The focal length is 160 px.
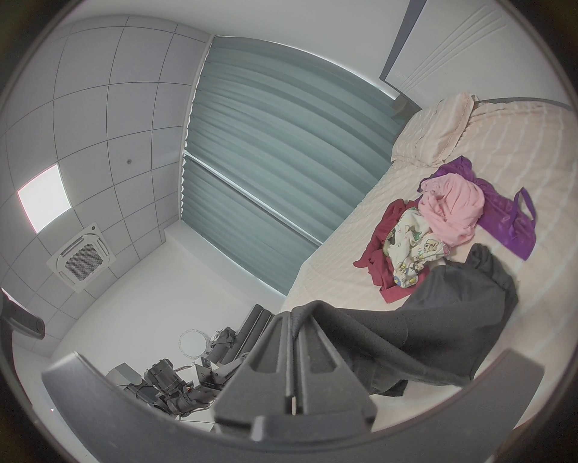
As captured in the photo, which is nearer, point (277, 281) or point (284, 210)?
point (284, 210)

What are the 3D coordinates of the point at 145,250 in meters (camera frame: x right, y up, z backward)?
(-2.896, -0.382, -2.452)

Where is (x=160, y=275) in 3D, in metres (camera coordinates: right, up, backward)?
(-2.493, -0.855, -2.421)

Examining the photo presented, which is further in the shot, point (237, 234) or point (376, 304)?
point (237, 234)

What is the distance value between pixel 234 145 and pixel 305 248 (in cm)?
170.4

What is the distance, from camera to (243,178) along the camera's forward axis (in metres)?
1.994

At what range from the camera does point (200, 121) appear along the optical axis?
172.5 centimetres

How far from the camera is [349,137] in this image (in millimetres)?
1333

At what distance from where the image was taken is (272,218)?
2166 mm

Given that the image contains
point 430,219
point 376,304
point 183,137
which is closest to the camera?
point 430,219

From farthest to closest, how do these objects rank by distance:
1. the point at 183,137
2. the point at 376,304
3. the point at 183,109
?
1. the point at 183,137
2. the point at 183,109
3. the point at 376,304

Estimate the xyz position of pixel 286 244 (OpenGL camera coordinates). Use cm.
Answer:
(-2.8, -18.3, -232.9)

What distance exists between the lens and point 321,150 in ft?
4.891

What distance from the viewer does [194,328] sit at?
7.076 feet

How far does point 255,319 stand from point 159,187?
2779mm

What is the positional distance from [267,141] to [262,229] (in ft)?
4.089

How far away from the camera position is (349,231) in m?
1.139

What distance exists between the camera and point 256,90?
1326 mm

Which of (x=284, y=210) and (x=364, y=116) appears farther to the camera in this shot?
(x=284, y=210)

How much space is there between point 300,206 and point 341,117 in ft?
3.584

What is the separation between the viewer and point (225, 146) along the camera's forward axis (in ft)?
5.981

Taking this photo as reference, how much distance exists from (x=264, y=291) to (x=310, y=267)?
177.4 centimetres

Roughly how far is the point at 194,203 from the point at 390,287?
10.320 feet
